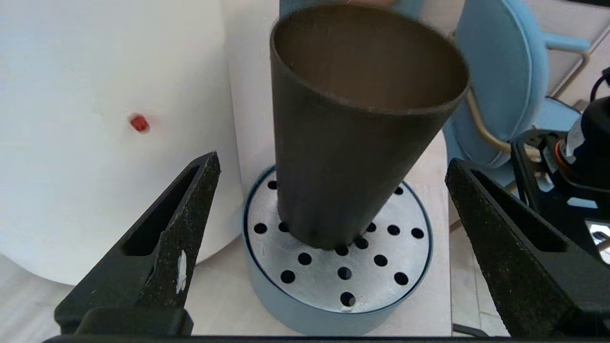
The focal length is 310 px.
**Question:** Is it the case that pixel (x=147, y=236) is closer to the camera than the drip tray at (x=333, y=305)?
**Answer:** yes

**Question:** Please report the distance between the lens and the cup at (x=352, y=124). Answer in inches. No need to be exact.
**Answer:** 4

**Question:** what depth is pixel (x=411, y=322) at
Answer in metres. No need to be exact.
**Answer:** 0.20

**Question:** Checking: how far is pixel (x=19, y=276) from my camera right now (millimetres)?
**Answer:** 207

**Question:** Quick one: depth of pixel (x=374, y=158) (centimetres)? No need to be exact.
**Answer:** 12

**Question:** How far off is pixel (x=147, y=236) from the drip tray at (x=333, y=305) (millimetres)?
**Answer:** 109

